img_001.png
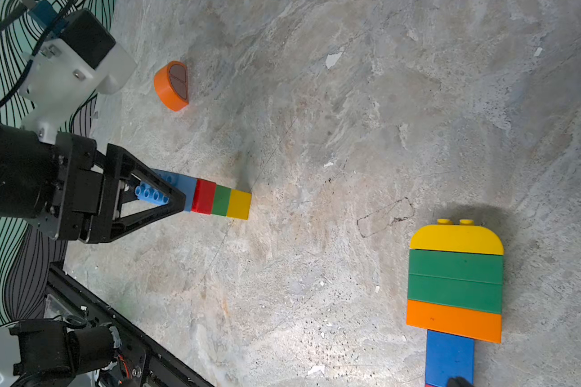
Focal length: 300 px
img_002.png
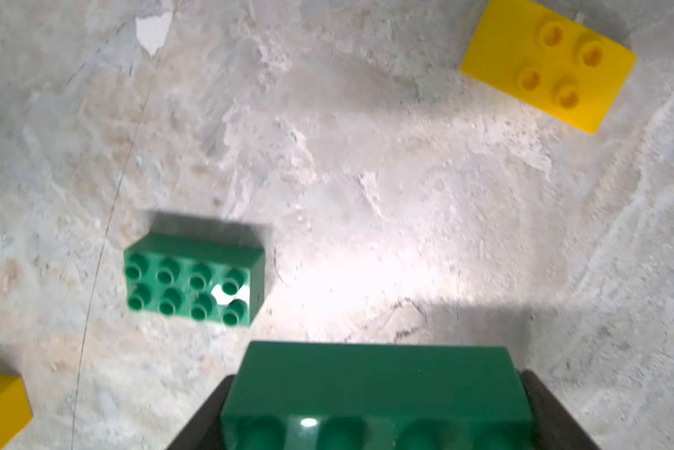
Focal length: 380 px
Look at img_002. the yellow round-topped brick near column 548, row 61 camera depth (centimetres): 15
